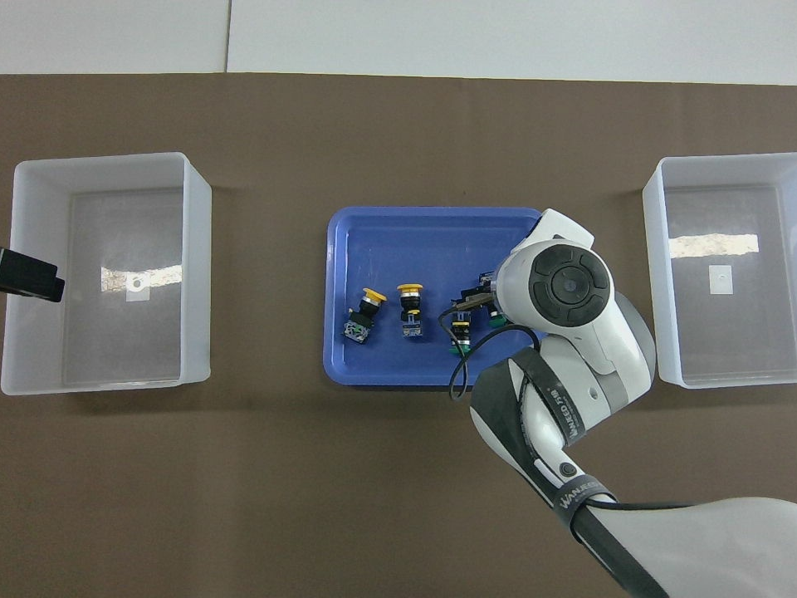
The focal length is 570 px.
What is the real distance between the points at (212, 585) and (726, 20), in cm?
119.6
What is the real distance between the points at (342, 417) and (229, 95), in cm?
54.9
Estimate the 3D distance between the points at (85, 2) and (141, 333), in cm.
57.4
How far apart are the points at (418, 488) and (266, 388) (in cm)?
27.4
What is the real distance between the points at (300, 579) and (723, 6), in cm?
113.3
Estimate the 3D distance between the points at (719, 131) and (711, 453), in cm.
51.0
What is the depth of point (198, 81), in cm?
92.6
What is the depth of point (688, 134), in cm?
92.4
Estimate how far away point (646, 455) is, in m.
0.852
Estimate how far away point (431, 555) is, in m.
0.825
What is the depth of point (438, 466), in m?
0.851
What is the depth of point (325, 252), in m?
0.880
